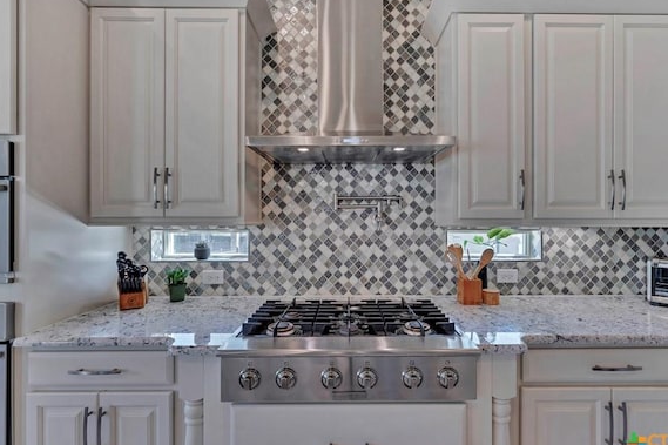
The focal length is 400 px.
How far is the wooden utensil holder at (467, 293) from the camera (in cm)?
209.4
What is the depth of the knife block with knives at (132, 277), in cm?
199.5
